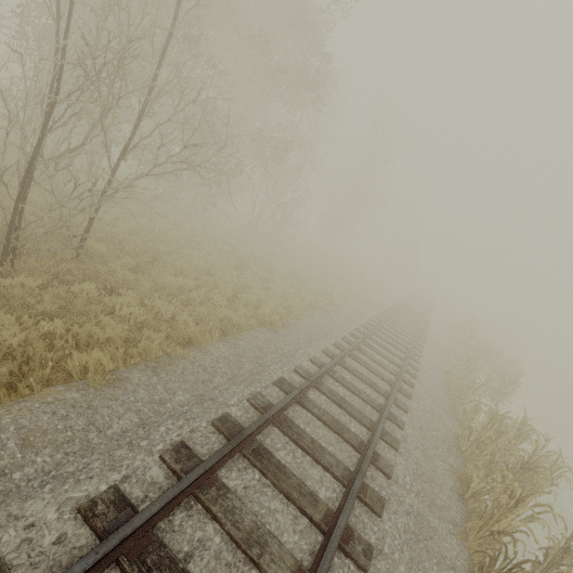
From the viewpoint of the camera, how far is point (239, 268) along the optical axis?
566 inches

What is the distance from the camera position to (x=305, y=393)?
708cm

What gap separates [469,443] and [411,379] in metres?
2.38

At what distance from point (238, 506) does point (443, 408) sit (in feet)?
28.8

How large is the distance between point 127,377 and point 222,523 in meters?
2.51

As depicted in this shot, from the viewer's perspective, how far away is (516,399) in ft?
67.4

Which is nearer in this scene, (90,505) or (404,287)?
(90,505)

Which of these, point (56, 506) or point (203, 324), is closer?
point (56, 506)

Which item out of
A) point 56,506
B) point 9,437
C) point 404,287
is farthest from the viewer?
point 404,287

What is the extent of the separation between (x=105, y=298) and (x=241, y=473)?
4.77 meters

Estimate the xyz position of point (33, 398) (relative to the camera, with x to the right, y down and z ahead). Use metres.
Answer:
(-3.09, 1.35, 4.16)

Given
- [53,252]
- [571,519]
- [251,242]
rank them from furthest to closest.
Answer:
[251,242] → [571,519] → [53,252]

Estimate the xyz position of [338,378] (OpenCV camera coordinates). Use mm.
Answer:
(1206, 2142, 8357)

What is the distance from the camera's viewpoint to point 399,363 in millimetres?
11857

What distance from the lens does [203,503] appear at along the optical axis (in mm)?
3799

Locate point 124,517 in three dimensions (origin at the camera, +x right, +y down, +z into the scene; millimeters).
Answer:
(-1494, 2104, 3232)

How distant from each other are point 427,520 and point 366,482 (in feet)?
3.93

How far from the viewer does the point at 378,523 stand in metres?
4.95

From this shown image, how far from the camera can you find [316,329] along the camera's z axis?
11.4m

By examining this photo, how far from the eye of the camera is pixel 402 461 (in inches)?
262

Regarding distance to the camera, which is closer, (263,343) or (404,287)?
(263,343)

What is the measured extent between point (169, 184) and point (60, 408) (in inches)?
574
